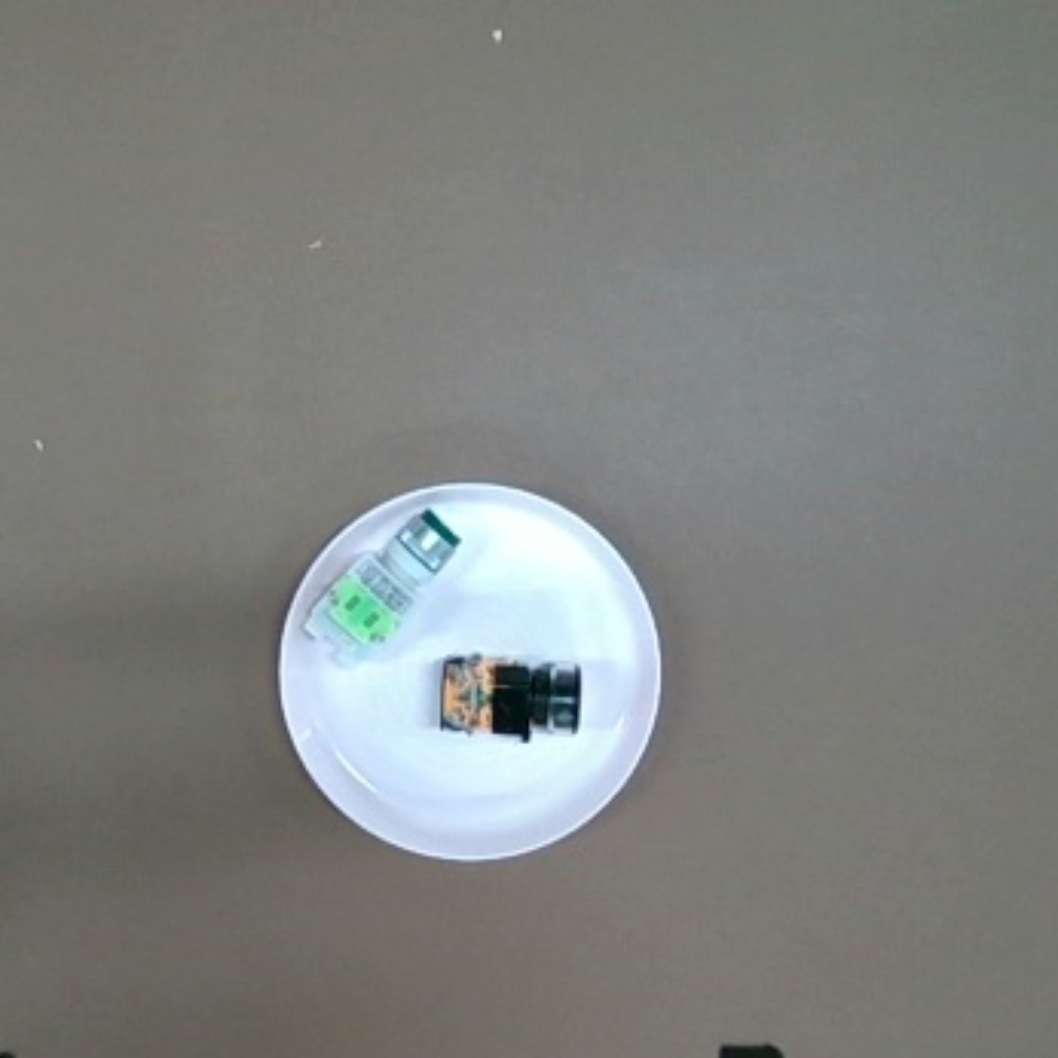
The span of the small pale pink plate from edge to edge is 18.7 cm.
The z-distance from the camera to the orange switch is 56.8 cm.
The camera is separated from the small pale pink plate by 59.7 cm.
